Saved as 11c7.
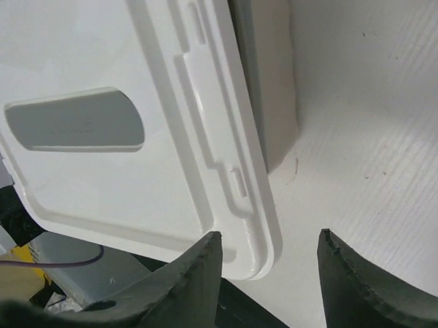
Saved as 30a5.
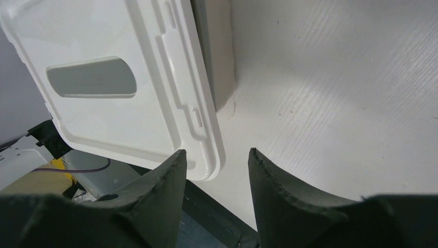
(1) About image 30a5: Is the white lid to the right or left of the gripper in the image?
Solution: left
